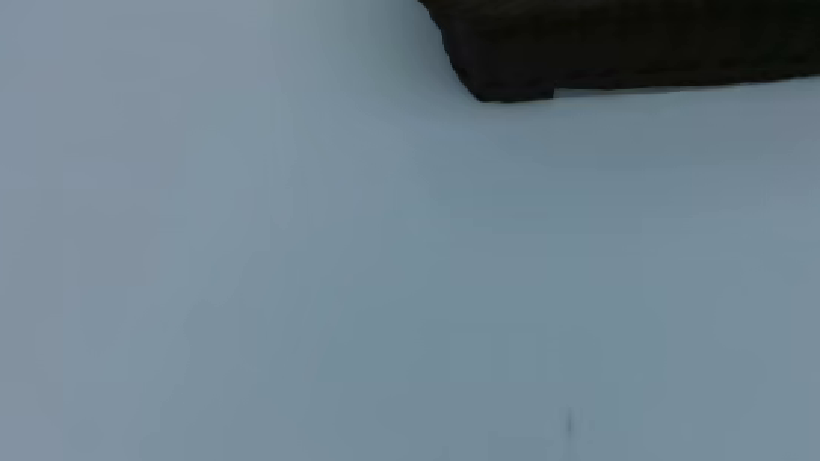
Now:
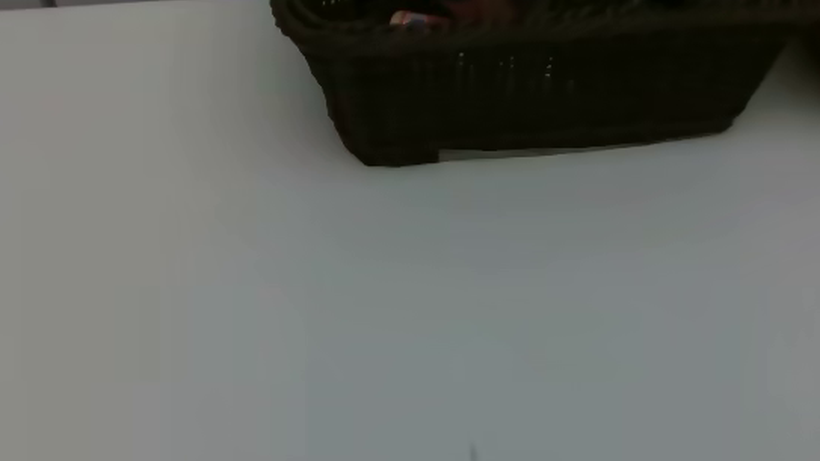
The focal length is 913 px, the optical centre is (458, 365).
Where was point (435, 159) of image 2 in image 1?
[552, 95]
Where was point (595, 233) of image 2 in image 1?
[710, 186]
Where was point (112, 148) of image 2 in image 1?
[233, 76]
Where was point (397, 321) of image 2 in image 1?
[506, 278]
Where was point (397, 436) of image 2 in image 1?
[502, 399]
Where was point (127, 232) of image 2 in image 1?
[251, 171]
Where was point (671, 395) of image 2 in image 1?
[770, 370]
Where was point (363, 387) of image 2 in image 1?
[471, 347]
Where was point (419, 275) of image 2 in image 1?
[529, 229]
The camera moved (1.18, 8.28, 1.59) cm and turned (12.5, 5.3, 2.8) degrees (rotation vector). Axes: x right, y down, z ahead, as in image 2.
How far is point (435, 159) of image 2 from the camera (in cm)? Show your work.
Match in image 1: (552, 95)
Lens distortion: small
With the camera's turn undone = (552, 95) rotated by (-12.5, -5.3, -2.8) degrees = (457, 300)
Disparity in y = 300 - 159 = 141 px
Pixels from centre = 300 - 365 = -65 px
Depth = (focal length × move down - pixels from centre × move ahead) / disparity = (913 × 8.28 - (-65) × 1.59) / 141 = (7559.64 - (-103.35)) / 141 = 7662.99 / 141 = 54.3 cm
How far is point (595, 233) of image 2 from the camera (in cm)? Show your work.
Match in image 1: (710, 186)
Lens distortion: small
With the camera's turn undone = (710, 186) rotated by (-12.5, -5.3, -2.8) degrees = (613, 379)
Disparity in y = 379 - 233 = 146 px
Pixels from centre = 379 - 365 = 14 px
Depth = (focal length × move down - pixels from centre × move ahead) / disparity = (913 × 8.28 - 14 × 1.59) / 146 = (7559.64 - 22.26) / 146 = 7537.38 / 146 = 51.6 cm
